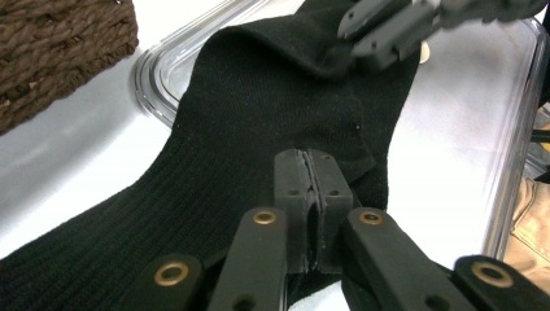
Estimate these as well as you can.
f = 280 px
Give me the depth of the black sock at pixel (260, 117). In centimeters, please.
12.5
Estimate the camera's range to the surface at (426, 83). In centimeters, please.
18.7
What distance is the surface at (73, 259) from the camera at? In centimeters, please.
8.4
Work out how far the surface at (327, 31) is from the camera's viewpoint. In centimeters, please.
15.0
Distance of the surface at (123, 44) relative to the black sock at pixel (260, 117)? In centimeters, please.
7.3
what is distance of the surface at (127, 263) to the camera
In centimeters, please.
8.6
